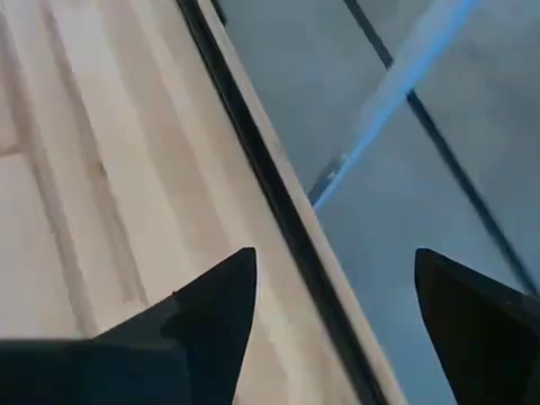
Quick check: how far is the surface at (x=338, y=91) from the surface at (x=77, y=43) (mm)?
=> 1319 millimeters
Distance of the surface at (x=61, y=209) from the lens (mm)?
=> 362 millimeters
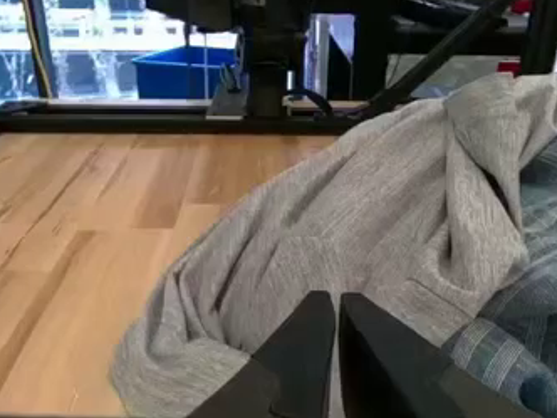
Quick check: how far is the surface at (x=369, y=135) from the surface at (x=123, y=219) (mm)?
=> 274 millimeters
Distance of the surface at (x=336, y=91) from the lens (mm)?
=> 1688 millimeters
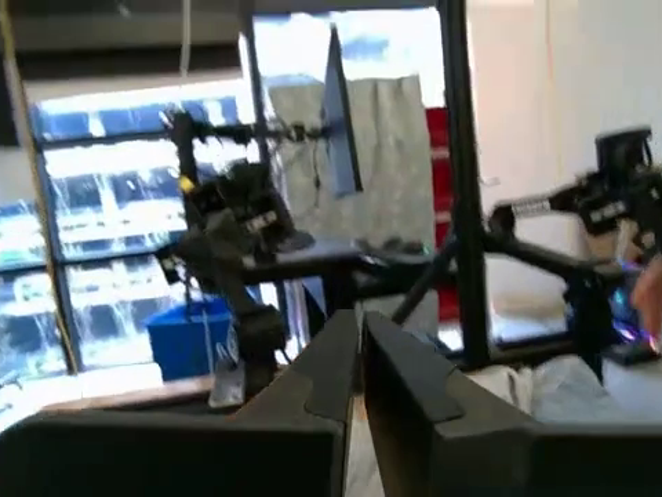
Quick check: how far is the surface at (x=131, y=369) from the surface at (x=61, y=151) (mm)?
=> 1596 millimeters
Distance of the surface at (x=126, y=366) from the lens (mm)?
=> 3126 millimeters
